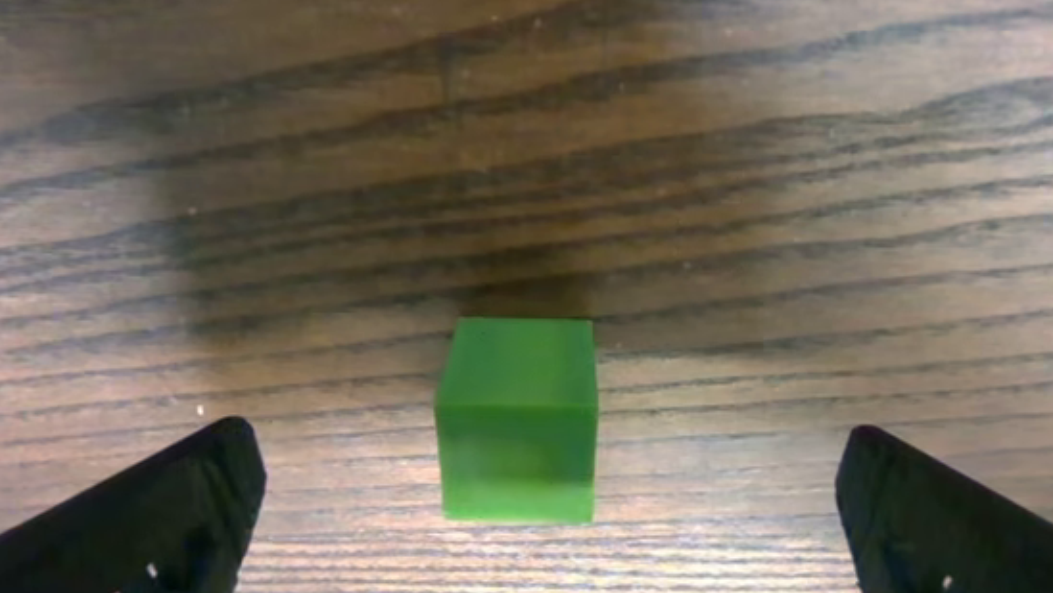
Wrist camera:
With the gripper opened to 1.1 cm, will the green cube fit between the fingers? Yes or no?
No
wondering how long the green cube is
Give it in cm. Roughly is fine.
Around 3 cm
